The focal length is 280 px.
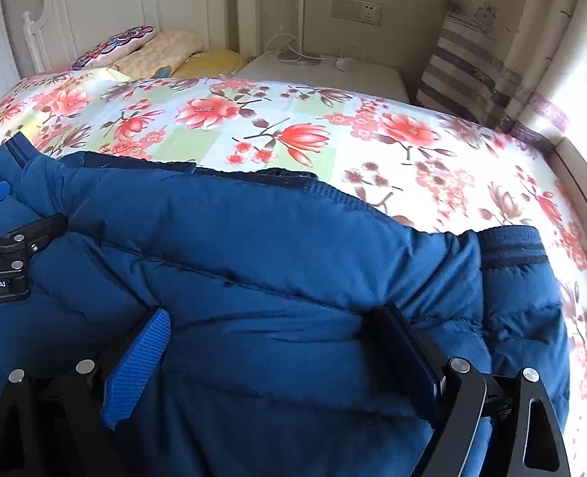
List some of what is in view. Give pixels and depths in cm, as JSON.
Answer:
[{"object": "jacket", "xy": [274, 243], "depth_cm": 11.4}]

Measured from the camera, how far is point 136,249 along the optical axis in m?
0.118

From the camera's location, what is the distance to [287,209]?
0.391 feet

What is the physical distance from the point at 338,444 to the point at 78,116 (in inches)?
19.48

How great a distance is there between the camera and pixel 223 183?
0.124 meters

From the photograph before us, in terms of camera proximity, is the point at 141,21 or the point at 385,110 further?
the point at 141,21

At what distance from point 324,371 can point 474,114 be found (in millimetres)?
766

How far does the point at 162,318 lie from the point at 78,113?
0.432 m

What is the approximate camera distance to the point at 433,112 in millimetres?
331

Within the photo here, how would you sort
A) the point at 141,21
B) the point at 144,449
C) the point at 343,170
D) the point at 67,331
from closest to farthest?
1. the point at 144,449
2. the point at 67,331
3. the point at 343,170
4. the point at 141,21

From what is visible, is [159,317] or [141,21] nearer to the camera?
[159,317]

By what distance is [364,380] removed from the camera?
94 mm

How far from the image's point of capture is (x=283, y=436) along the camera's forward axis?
0.081m

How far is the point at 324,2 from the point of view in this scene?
2.325 ft

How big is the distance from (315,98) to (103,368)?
13.61 inches

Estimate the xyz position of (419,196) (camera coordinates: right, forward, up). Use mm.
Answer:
(110, 223, 36)

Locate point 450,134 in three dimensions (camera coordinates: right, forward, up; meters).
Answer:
(0.204, 0.297, 0.131)

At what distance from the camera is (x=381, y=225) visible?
122mm
